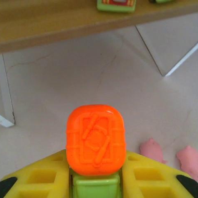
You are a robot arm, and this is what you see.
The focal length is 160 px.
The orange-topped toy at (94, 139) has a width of 0.024 m.
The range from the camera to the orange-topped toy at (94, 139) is 0.064 m.
